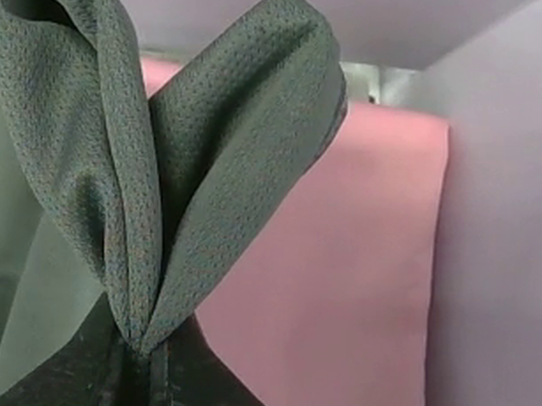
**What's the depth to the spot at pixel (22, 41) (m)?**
About 0.110 meters from the camera.

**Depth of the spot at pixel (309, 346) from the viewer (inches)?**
Around 10.3 inches.

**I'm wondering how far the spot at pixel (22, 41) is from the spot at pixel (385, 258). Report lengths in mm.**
Roughly 190 millimeters in a straight line.

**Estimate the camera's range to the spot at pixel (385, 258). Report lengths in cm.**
Maybe 27.4 centimeters.

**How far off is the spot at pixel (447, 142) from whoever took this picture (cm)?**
Maybe 28.5 centimeters.

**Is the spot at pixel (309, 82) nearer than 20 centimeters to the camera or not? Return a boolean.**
true

